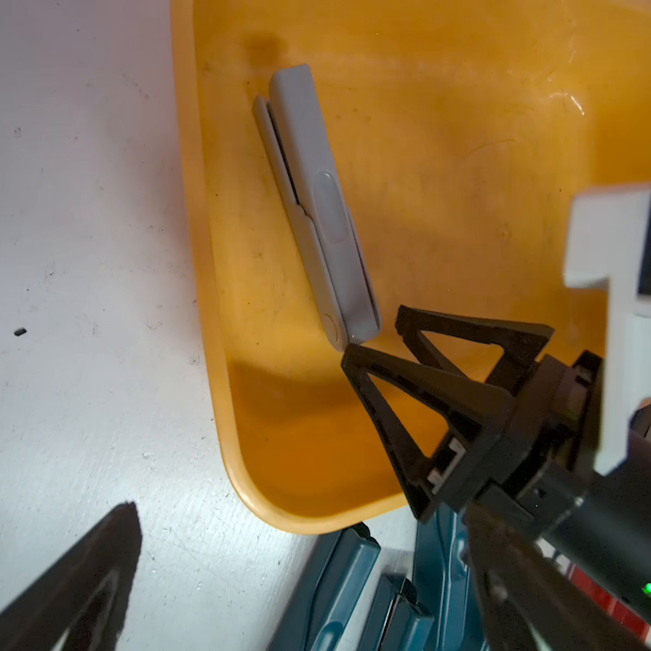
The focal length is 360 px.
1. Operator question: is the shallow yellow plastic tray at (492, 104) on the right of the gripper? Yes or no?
yes
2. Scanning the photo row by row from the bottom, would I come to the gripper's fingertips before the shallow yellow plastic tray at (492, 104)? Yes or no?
yes
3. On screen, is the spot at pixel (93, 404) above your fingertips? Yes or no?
yes
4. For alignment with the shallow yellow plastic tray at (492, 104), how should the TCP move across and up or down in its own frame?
right 148 millimeters; up 99 millimeters
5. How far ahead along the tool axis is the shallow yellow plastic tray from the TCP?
248 millimeters
